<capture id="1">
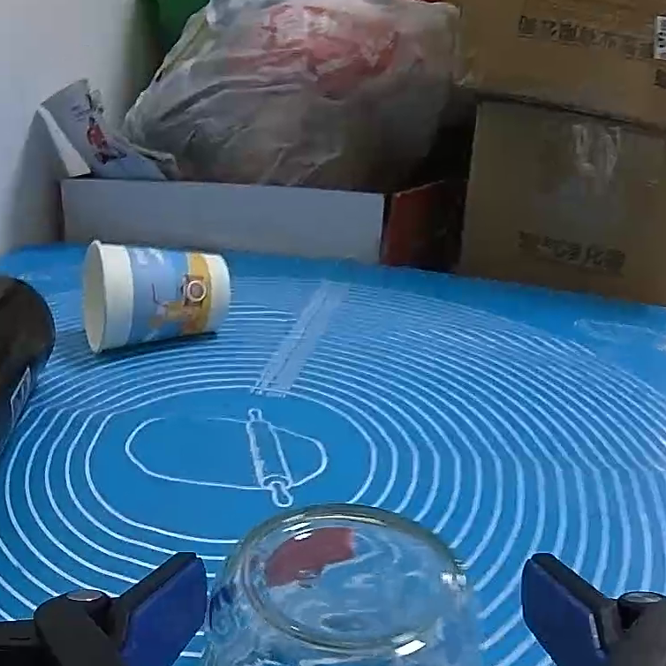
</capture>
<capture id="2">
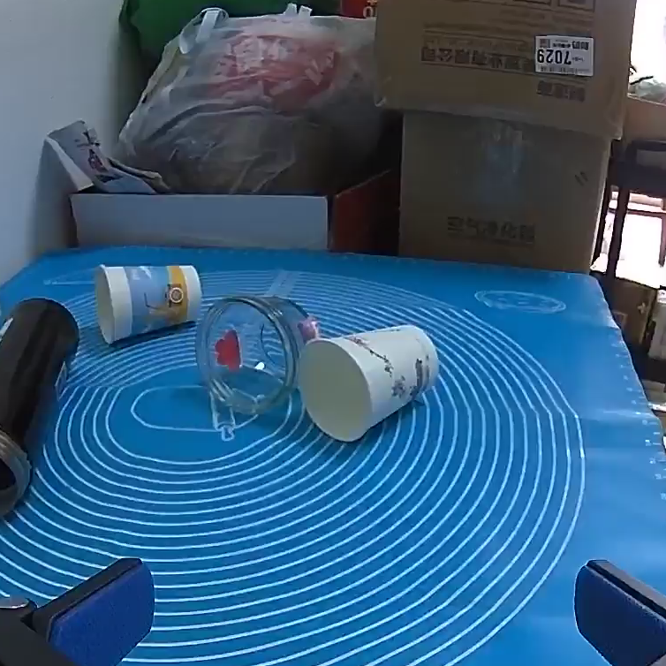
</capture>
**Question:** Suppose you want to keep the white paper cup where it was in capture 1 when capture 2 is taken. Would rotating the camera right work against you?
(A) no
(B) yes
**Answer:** A

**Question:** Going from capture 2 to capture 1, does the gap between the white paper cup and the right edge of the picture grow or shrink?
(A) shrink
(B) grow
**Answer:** B

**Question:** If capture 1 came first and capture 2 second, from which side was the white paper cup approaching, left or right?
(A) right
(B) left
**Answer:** B

